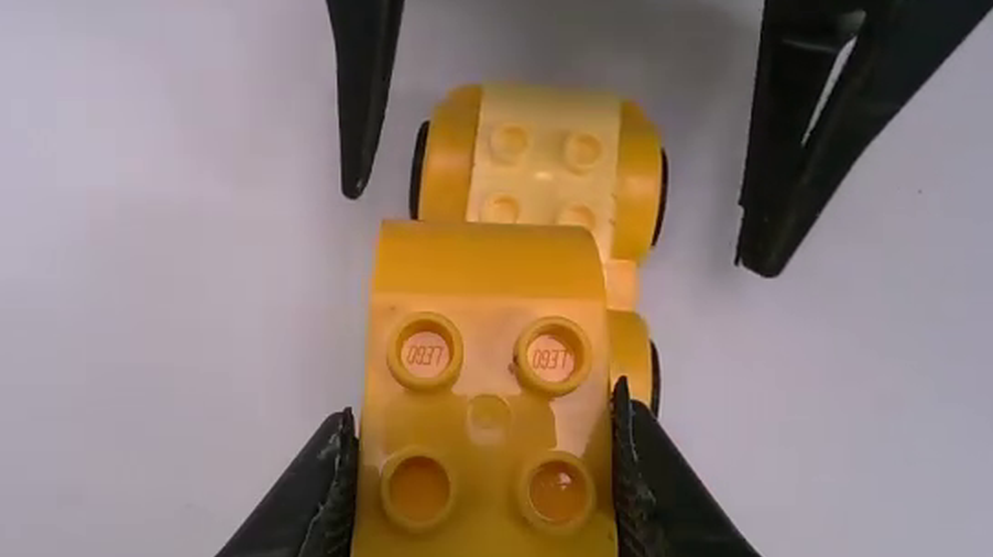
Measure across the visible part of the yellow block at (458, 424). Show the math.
Actual size ≈ 3.1 cm
Opposite edges: (361, 424), (609, 424)
Size in pixels = 609 - 361 = 248 px
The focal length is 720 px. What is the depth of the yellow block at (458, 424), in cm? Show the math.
Distance = focal length · actual size / size in pixels = 720 · 3.1 / 248 = 9.0 cm
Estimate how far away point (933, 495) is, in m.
0.173
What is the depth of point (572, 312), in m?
0.095
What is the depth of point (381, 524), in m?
0.085
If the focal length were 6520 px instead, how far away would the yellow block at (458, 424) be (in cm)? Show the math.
Distance = focal length · actual size / size in pixels = 6520 · 3.1 / 248 = 81.5 cm
